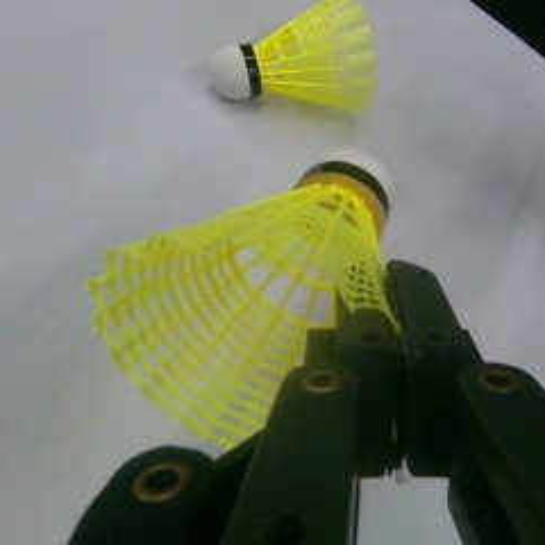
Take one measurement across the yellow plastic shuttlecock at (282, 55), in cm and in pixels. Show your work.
Real span ≈ 8.1 cm
Edges: (214, 55), (373, 55)
Span in pixels = 373 - 214 = 159 px
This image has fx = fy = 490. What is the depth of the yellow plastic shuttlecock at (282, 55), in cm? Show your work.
Depth = focal length × real span / span in pixels = 490 × 8.1 / 159 = 25.0 cm
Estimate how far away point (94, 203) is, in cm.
20.8
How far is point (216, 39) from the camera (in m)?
0.286
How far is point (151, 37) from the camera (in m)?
0.266
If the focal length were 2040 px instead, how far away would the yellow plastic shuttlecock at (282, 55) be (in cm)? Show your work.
Depth = focal length × real span / span in pixels = 2040 × 8.1 / 159 = 103.9 cm
